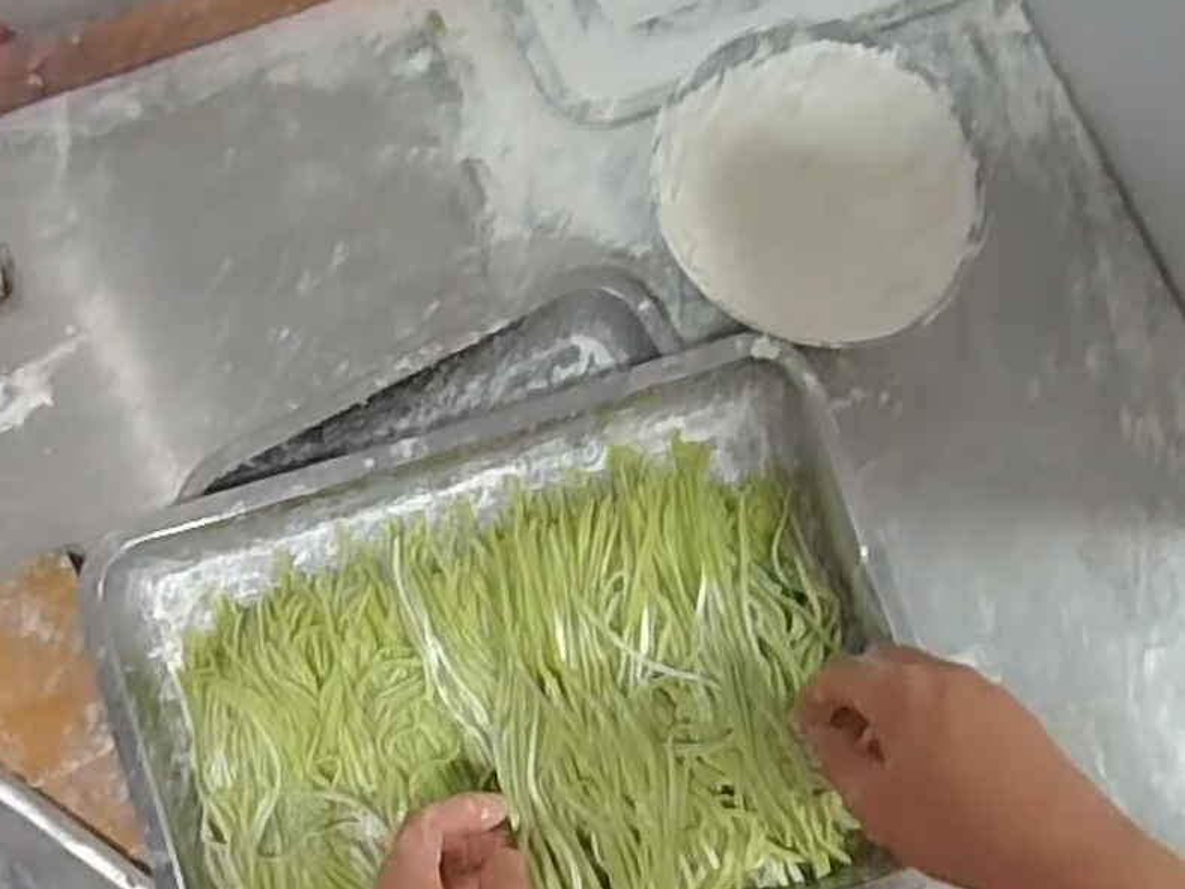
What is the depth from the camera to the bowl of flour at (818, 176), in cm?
61.4
